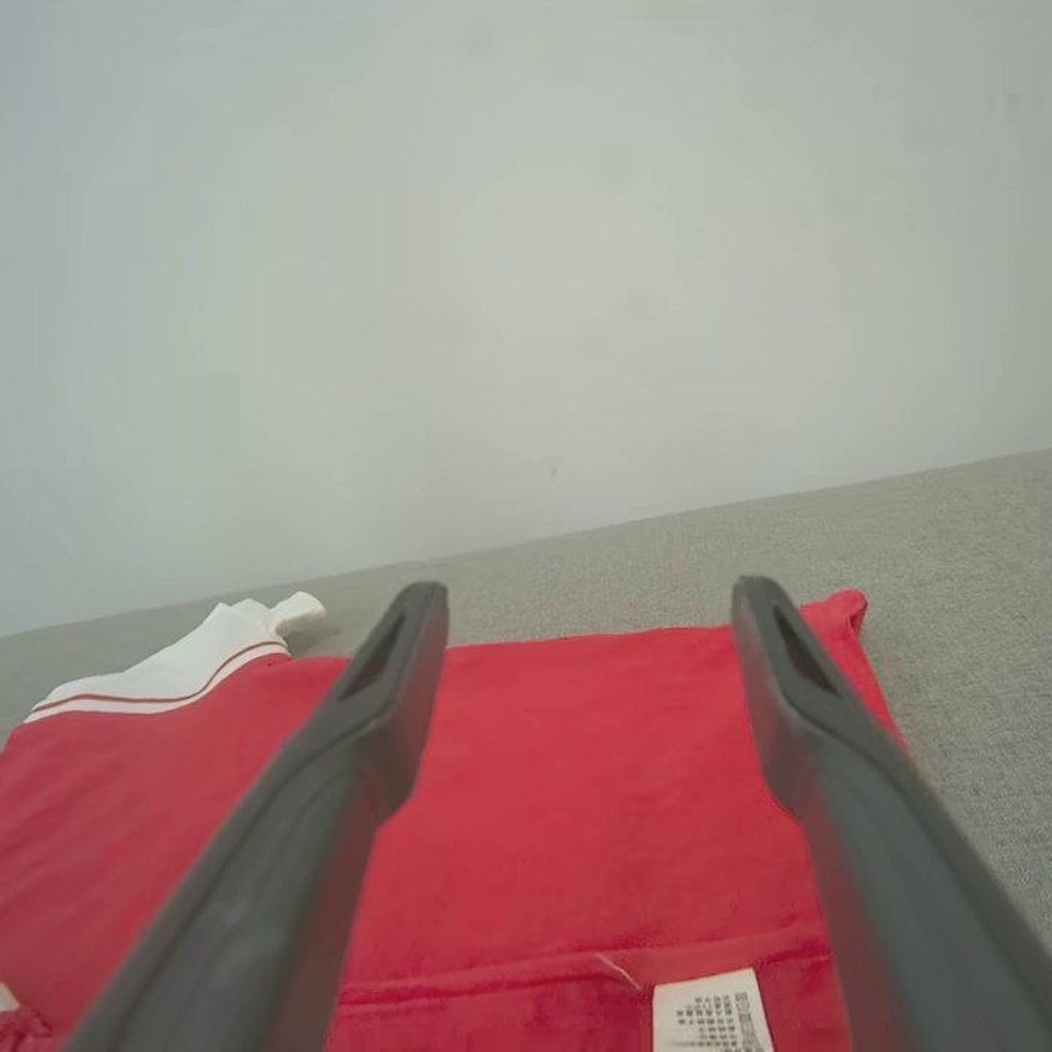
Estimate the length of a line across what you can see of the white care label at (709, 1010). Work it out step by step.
Real size ≈ 2.7 cm
Endpoints: (653, 1010), (763, 1010)
Size in the image = 763 - 653 = 110 px
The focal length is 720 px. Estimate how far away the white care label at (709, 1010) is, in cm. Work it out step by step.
Depth = focal length * real size / size in the image = 720 * 2.7 / 110 = 17.7 cm
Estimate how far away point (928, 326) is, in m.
0.554
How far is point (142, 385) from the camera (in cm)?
62.6
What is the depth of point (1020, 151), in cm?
49.9
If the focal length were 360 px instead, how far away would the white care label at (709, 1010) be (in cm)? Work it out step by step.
Depth = focal length * real size / size in the image = 360 * 2.7 / 110 = 8.8 cm
